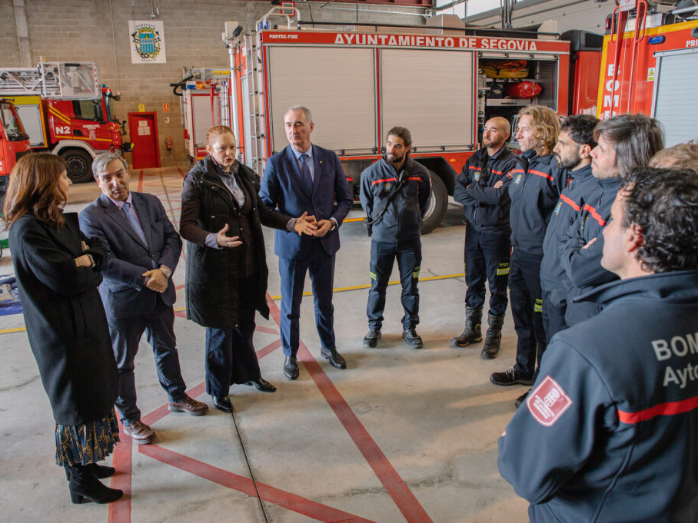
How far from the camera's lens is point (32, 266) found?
7.49ft

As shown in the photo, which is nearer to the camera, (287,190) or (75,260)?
(75,260)

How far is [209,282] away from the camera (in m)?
3.29

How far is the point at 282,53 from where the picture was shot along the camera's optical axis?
7.28m

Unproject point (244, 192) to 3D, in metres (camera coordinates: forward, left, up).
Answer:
(3.39, 0.64, 0.43)

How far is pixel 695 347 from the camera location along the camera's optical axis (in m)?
1.14

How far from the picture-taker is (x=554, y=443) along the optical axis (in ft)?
3.89

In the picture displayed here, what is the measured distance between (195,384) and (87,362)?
1.54 m

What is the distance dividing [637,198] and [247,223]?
254 cm

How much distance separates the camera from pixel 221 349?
11.2 ft

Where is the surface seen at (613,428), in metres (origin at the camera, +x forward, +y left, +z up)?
(1.14, -0.55, -0.35)

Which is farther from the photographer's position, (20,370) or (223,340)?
(20,370)

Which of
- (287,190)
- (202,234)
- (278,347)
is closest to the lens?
(202,234)

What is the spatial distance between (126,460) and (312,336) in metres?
2.00

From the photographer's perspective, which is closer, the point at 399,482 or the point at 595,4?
the point at 399,482

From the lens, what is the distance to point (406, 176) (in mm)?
4331

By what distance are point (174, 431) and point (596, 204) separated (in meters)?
2.66

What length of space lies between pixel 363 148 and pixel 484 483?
5935 millimetres

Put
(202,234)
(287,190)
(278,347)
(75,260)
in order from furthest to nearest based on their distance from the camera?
(278,347) > (287,190) > (202,234) > (75,260)

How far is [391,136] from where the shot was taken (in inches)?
168

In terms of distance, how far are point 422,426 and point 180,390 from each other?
1532mm

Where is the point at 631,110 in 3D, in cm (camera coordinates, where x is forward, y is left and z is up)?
(550, -286, 153)

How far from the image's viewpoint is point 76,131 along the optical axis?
15.7 metres
